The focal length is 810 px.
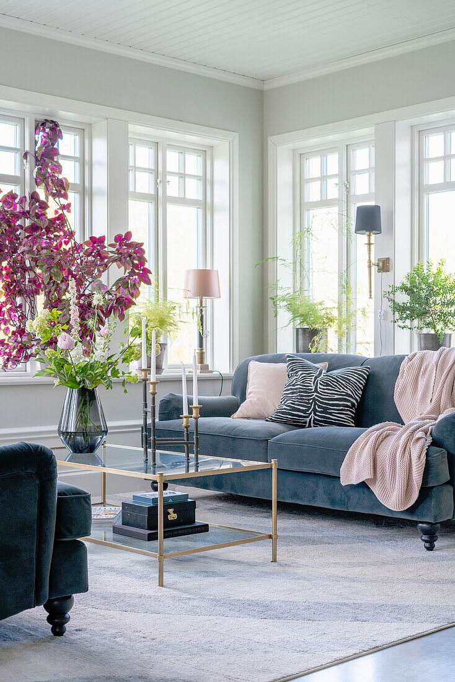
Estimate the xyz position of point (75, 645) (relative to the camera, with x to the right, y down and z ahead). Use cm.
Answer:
(-46, 92, 246)

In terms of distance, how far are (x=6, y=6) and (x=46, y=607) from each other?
3.84 meters

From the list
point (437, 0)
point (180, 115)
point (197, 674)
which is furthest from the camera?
point (180, 115)

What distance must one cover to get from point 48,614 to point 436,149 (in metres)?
4.29

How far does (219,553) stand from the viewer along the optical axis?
374 cm

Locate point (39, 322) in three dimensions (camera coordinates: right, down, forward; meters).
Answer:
(-0.88, -0.09, 3.81)

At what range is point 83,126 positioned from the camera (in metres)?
5.73

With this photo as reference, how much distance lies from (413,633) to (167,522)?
4.00 ft

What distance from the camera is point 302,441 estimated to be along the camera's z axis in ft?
14.1

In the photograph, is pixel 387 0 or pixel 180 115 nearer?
pixel 387 0

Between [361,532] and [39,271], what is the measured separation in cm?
265

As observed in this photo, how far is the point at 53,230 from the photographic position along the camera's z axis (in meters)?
5.40

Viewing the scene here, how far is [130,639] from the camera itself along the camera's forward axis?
2.52 metres

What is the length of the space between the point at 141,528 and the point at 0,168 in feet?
9.71

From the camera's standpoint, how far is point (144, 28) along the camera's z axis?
538 cm

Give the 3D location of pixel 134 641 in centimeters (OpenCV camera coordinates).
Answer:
(-29, 93, 251)

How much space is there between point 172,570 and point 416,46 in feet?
13.0

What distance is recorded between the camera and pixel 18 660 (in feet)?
7.63

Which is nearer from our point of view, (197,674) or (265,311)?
(197,674)

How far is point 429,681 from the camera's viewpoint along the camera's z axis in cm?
217

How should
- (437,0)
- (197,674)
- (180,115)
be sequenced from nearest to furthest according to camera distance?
1. (197,674)
2. (437,0)
3. (180,115)

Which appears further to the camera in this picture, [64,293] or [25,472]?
[64,293]

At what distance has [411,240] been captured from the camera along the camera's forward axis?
5848 millimetres
